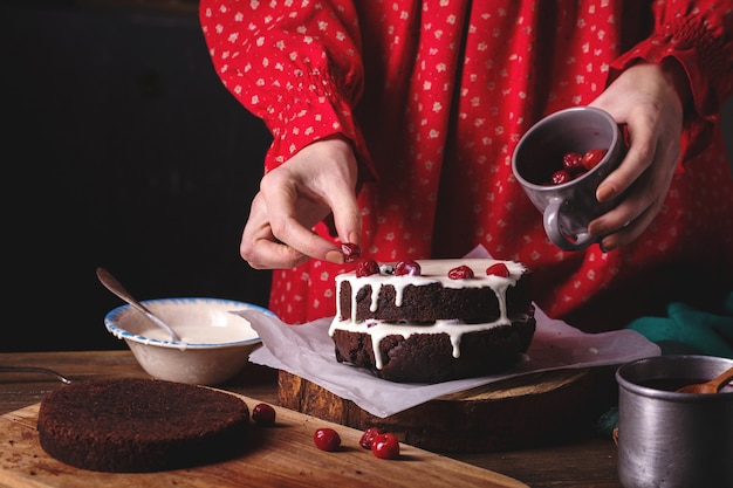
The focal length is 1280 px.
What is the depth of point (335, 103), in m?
1.12
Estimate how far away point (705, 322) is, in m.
1.17
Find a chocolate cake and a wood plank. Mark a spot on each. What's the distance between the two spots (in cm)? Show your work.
Chocolate cake: at (141, 425), depth ~ 91.7 cm
Wood plank: at (474, 411), depth ~ 98.2 cm
Offset in the image plane ~ 24.5 cm
Depth offset = 98.2 - 91.7 = 6.5 cm
Distance = sqrt(offset in the image plane**2 + depth offset**2) = sqrt(24.5**2 + 6.5**2) = 25.3 cm
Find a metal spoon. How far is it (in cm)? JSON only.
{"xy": [132, 301], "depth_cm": 117.9}
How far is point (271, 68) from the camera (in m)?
1.17
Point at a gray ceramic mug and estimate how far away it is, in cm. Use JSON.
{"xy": [574, 192], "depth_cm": 100.3}
